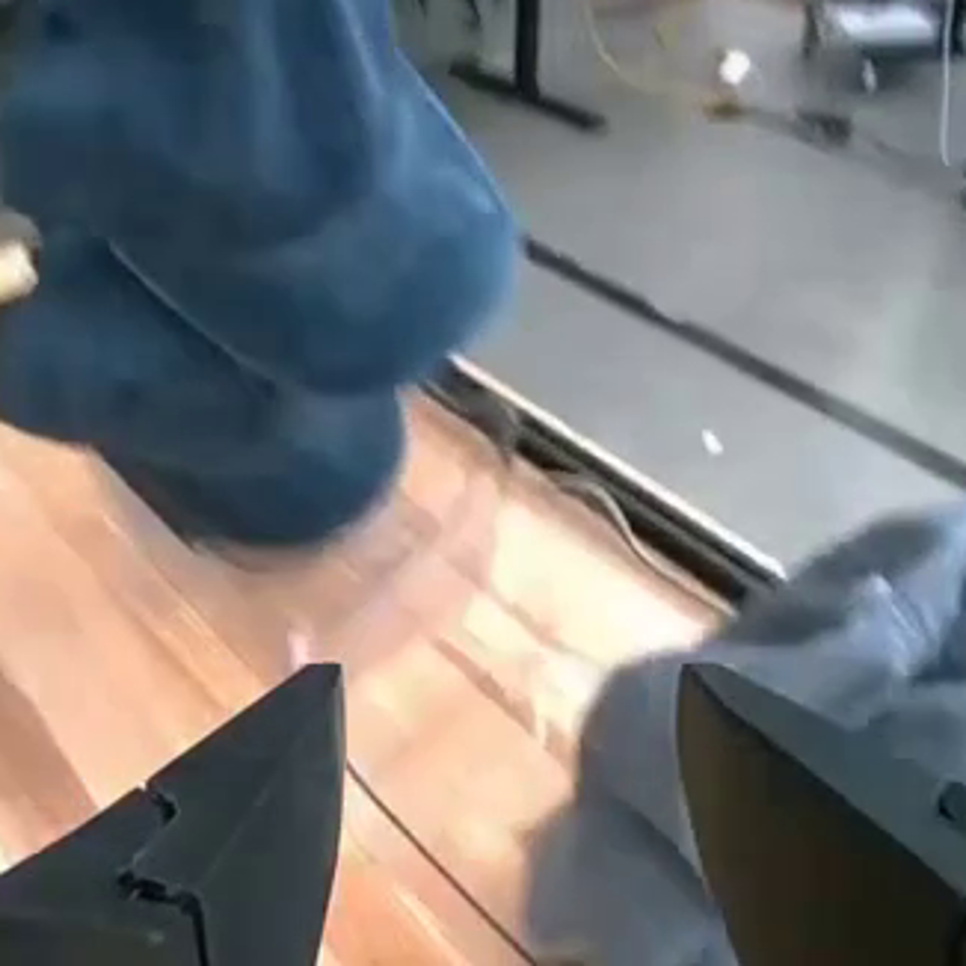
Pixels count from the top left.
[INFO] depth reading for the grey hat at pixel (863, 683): 240 millimeters.
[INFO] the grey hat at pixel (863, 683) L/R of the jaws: Right.
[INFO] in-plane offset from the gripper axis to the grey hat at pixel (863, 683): 96 millimeters right, then 64 millimeters down.
